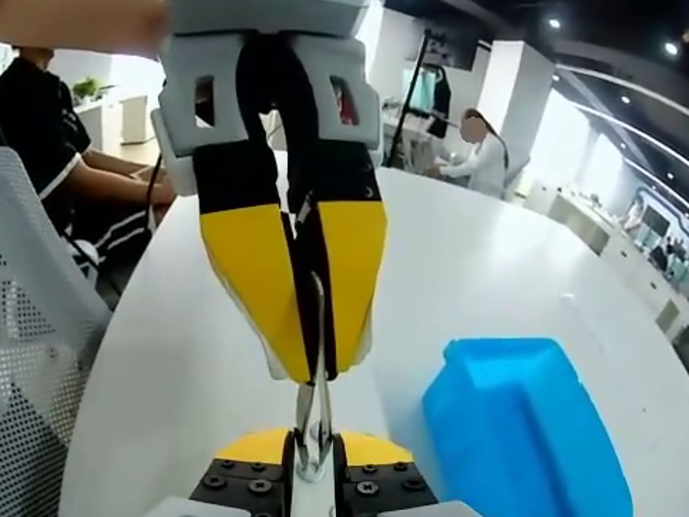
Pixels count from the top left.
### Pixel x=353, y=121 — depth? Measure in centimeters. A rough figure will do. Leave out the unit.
10

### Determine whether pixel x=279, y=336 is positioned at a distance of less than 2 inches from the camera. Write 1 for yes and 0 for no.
0

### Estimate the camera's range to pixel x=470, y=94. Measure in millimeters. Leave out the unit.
3577

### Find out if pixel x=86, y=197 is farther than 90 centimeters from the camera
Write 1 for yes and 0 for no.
0

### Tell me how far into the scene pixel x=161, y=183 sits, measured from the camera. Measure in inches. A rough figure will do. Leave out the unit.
27

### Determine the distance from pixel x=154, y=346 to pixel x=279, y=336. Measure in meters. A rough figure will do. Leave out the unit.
0.15

